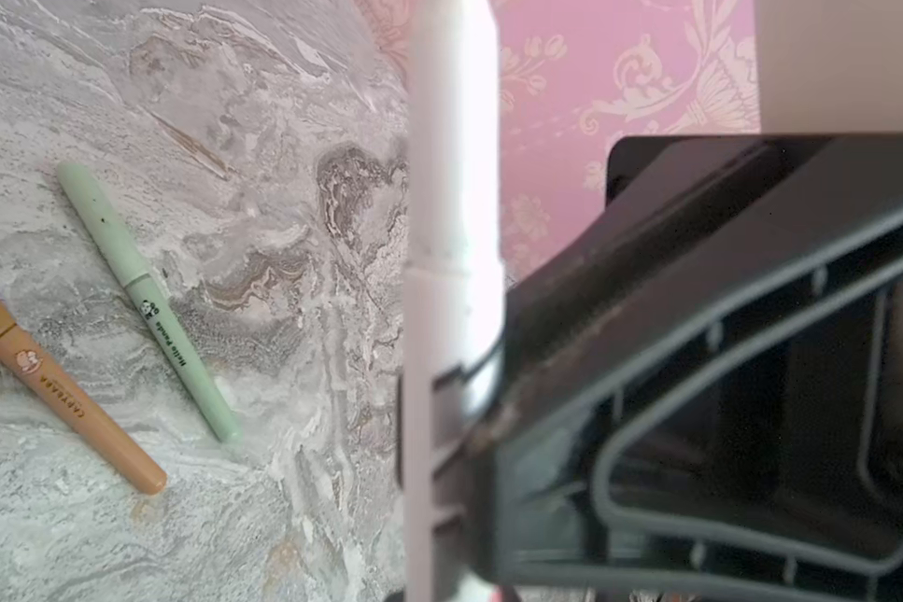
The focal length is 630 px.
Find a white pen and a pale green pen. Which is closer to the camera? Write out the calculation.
White pen: pixel (454, 287), depth ≈ 5.7 cm
Pale green pen: pixel (86, 193), depth ≈ 28.0 cm
Depths: 5.7 < 28.0
Answer: white pen
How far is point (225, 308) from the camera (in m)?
0.330
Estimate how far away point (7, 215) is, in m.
0.260
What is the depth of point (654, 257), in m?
0.086
